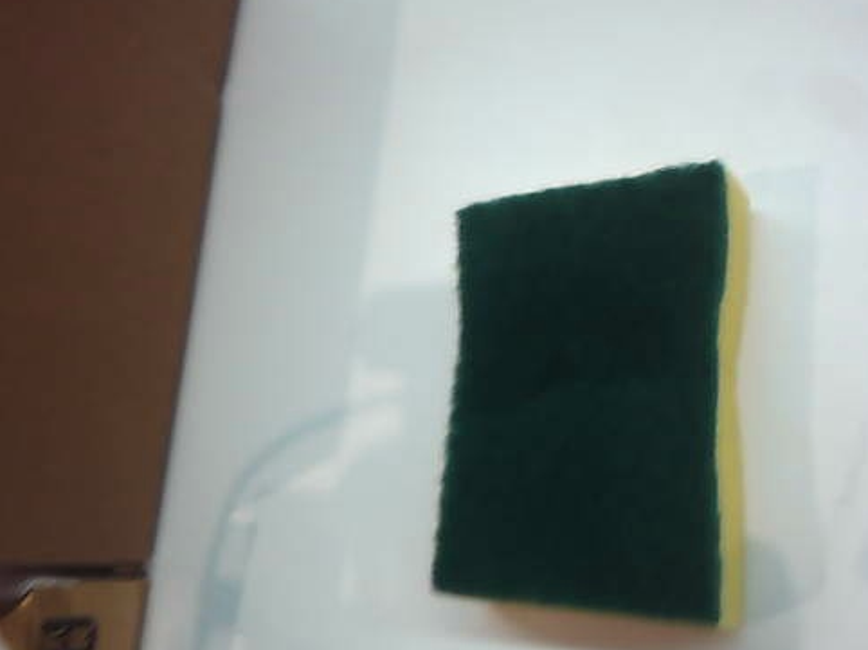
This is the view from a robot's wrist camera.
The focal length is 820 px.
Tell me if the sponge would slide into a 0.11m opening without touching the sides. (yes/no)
yes

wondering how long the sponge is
around 0.102m

